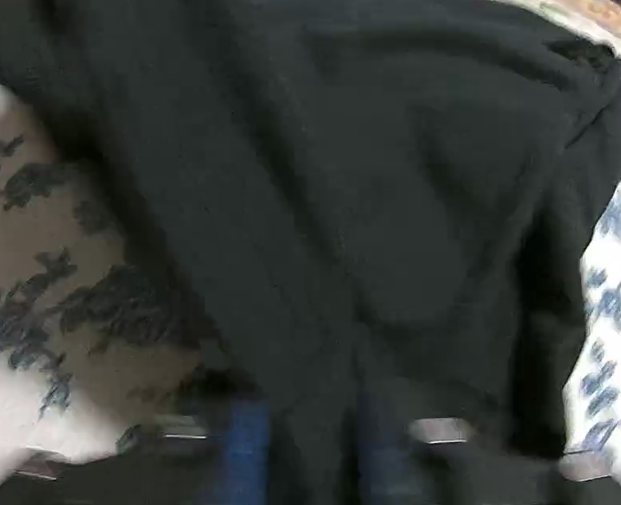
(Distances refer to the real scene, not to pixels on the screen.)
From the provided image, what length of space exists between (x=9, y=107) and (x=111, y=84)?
0.153 meters

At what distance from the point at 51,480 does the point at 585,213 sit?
0.639 feet

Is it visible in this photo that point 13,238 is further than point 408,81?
No

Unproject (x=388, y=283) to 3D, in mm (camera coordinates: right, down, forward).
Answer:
(23, 9, 141)

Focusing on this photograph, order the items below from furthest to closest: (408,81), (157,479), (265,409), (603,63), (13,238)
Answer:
1. (603,63)
2. (408,81)
3. (13,238)
4. (265,409)
5. (157,479)

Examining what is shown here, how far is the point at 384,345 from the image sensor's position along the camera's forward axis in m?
0.130

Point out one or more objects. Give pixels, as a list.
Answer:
- black garment (320, 157)

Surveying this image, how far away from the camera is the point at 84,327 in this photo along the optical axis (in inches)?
5.56

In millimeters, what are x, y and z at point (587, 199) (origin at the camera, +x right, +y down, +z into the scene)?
(115, -20, 181)

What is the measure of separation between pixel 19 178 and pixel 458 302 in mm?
172

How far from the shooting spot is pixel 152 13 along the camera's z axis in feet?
0.332

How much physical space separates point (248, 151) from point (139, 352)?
71 millimetres

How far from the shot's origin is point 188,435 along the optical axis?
8.1cm

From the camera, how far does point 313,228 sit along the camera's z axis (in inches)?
4.53

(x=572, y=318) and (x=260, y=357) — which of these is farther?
(x=572, y=318)

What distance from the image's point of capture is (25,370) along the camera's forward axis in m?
0.131

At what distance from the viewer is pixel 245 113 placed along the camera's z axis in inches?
4.33

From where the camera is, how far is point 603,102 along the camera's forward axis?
0.221 m
